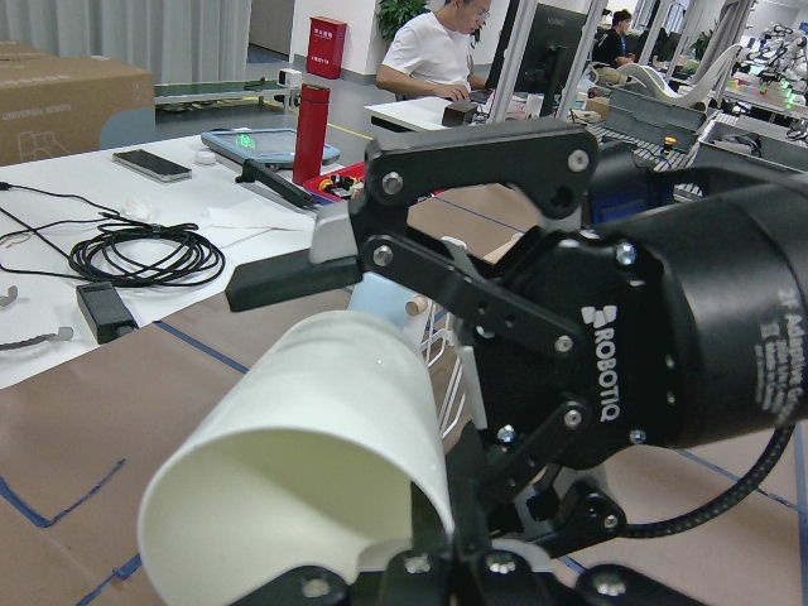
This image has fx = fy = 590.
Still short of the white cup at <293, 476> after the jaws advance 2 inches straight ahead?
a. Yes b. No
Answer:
b. No
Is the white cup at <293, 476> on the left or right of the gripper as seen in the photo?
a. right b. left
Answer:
b. left
